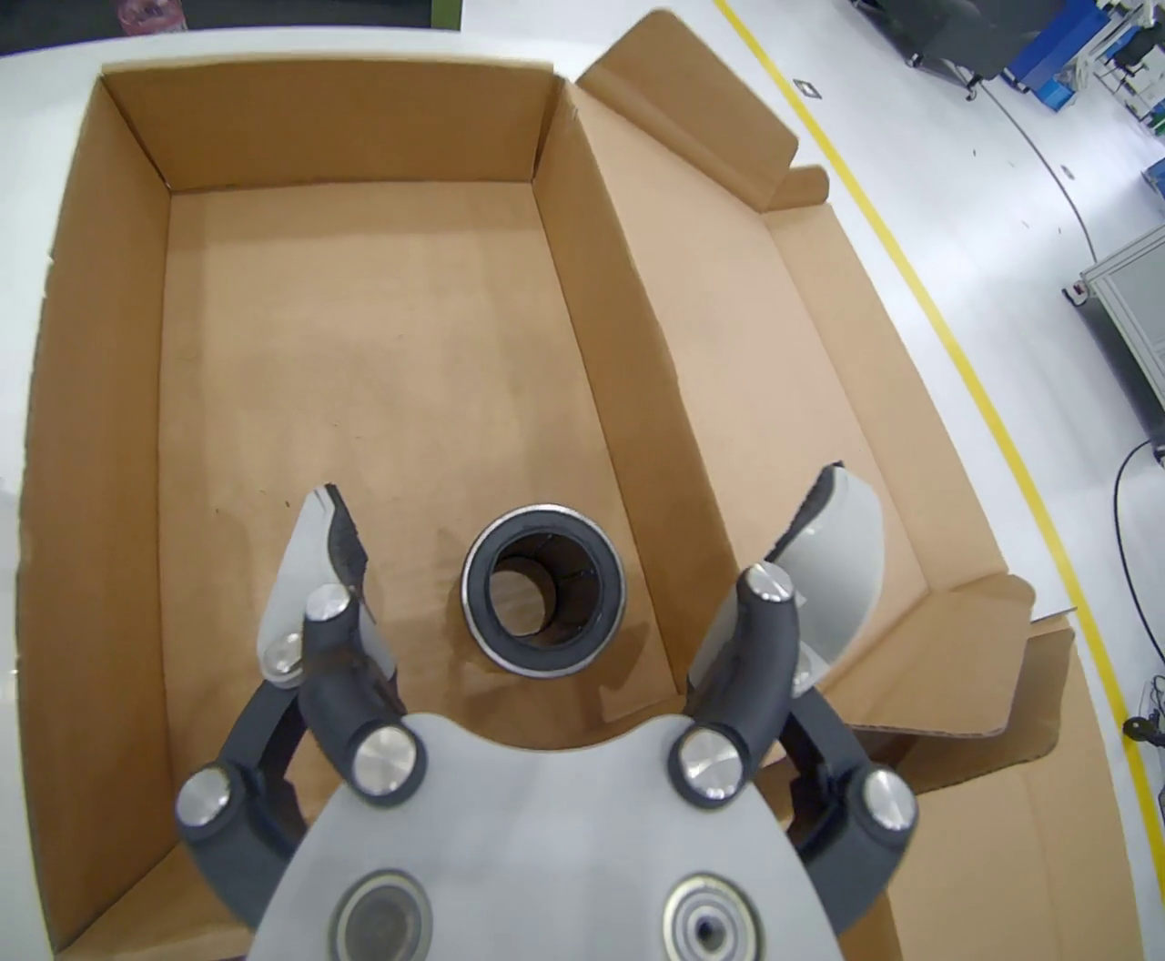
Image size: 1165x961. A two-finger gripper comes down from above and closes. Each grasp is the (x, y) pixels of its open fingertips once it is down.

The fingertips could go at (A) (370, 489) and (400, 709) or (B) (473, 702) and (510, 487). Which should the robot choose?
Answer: B

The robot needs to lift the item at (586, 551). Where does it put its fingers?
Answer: [[512, 493], [552, 699]]

